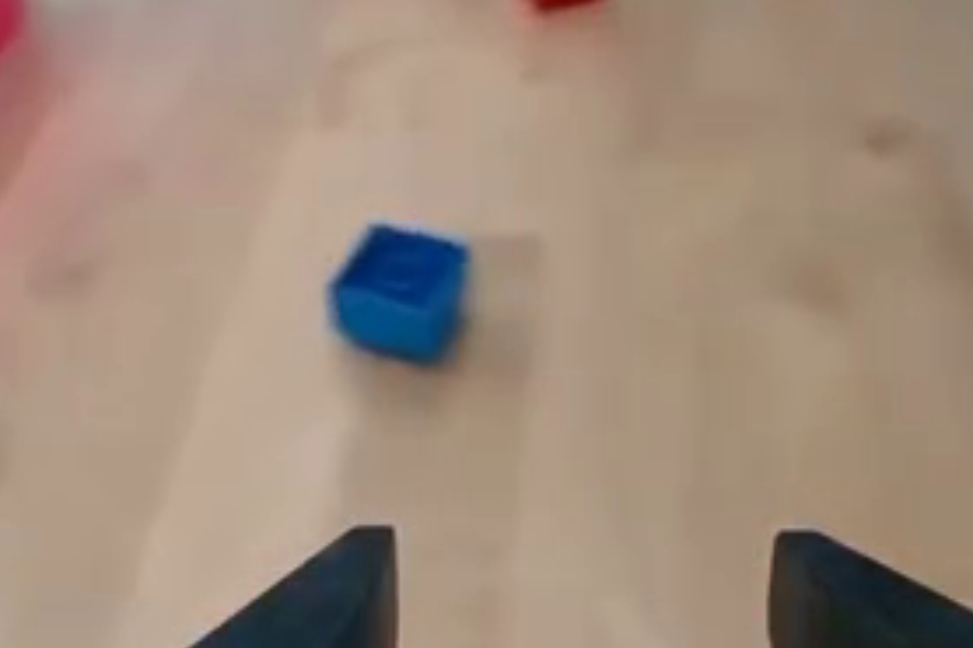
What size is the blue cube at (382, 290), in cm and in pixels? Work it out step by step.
Physical size: about 3.9 cm
Endpoints: (332, 280), (462, 306)
Size in the image = sqrt((462 - 332)^2 + (306 - 280)^2) = 133 px
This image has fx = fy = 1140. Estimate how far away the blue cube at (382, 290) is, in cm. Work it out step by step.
Depth = focal length * physical size / size in the image = 1140 * 3.9 / 133 = 33.4 cm
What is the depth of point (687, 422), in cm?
31.9
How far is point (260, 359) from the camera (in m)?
0.337
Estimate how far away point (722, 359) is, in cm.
33.5
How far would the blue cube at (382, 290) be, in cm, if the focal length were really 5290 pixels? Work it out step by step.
Depth = focal length * physical size / size in the image = 5290 * 3.9 / 133 = 155.1 cm
